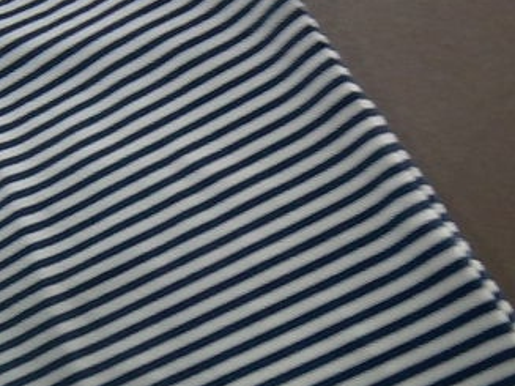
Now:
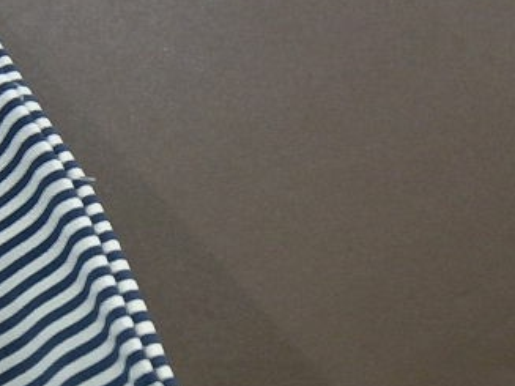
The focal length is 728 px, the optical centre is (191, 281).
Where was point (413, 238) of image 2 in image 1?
out of view
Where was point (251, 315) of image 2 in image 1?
out of view
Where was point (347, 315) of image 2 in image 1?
out of view
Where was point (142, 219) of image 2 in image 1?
out of view
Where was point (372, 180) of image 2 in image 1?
out of view
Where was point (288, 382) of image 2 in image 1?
out of view
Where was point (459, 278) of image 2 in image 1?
out of view
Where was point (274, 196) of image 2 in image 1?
out of view
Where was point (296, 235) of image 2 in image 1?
out of view
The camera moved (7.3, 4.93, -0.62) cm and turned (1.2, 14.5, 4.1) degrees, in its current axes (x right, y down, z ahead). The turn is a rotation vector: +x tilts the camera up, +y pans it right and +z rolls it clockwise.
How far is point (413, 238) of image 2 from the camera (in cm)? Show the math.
Match in image 1: out of view, so can't triangulate
Depth ≈ 20.8 cm
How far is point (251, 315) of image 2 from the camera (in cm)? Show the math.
Match in image 1: out of view, so can't triangulate
Depth ≈ 20.5 cm
